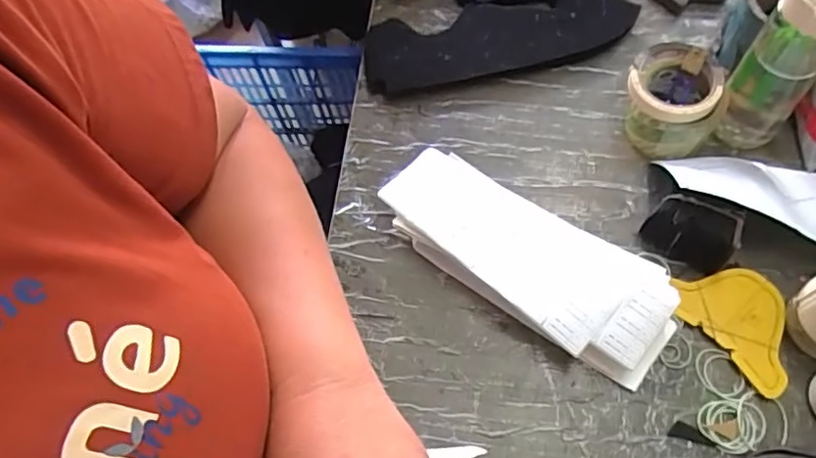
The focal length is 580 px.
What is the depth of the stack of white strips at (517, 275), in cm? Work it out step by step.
Opposite edges: (395, 177), (668, 342)
Physical size ≈ 31.8 cm
Size in the image = √((668 - 395)² + (342 - 177)²) = 319 px
Depth = focal length × physical size / size in the image = 580 × 31.8 / 319 = 57.8 cm
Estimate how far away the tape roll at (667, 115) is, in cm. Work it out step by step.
Opposite edges: (675, 41), (675, 158)
Physical size ≈ 12.7 cm
Size in the image = 158 - 41 = 117 px
Depth = focal length × physical size / size in the image = 580 × 12.7 / 117 = 63.0 cm
